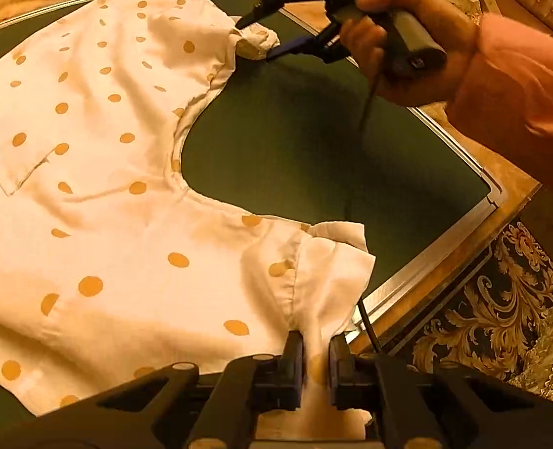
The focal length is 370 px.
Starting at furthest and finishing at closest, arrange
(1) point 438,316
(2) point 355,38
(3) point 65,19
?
(1) point 438,316
(3) point 65,19
(2) point 355,38

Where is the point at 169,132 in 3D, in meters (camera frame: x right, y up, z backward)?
(-0.083, 0.070, -0.269)

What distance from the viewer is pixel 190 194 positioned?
0.784ft

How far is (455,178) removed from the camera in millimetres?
351

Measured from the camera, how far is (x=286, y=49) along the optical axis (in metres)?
0.37

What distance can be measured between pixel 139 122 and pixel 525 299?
114.0cm

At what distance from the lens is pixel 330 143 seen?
32.9 centimetres

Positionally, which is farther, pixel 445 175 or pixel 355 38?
pixel 445 175

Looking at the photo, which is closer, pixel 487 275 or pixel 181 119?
pixel 181 119

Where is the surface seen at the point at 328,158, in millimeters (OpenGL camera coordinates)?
(44, 58, -316)

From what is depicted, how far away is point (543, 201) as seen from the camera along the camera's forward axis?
106.7 cm

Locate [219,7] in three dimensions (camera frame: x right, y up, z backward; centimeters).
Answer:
(-9.3, 31.9, -47.0)

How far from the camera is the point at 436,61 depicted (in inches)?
8.81

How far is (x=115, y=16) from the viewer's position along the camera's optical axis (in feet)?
1.17

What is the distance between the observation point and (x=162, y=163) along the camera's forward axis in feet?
0.83

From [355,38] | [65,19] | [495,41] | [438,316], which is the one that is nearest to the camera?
[495,41]

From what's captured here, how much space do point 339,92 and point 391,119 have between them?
0.217 ft

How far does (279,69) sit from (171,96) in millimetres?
144

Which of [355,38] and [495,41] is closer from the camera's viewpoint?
[495,41]

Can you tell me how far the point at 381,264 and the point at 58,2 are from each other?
0.62 metres

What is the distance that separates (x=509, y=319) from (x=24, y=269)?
1.09 metres

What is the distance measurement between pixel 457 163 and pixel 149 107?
319mm

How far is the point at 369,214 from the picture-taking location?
28.9 centimetres
